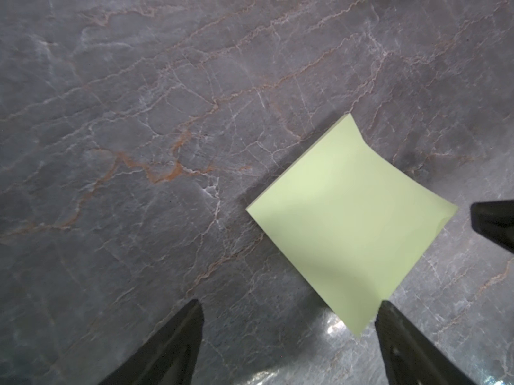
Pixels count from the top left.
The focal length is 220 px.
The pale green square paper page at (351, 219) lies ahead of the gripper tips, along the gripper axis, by 4 cm.
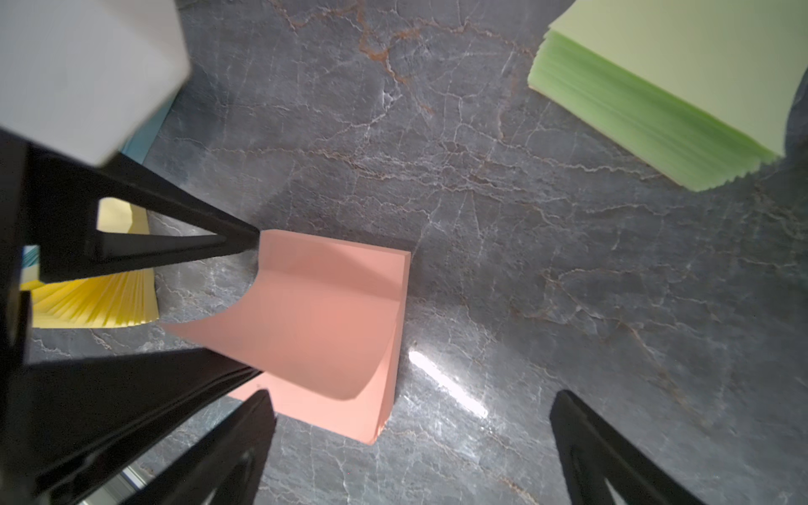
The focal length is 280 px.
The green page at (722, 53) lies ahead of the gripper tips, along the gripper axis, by 5 cm.
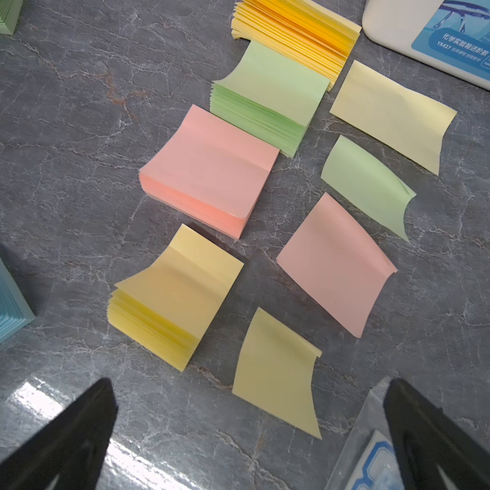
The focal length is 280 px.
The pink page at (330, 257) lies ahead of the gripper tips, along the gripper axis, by 12 cm.
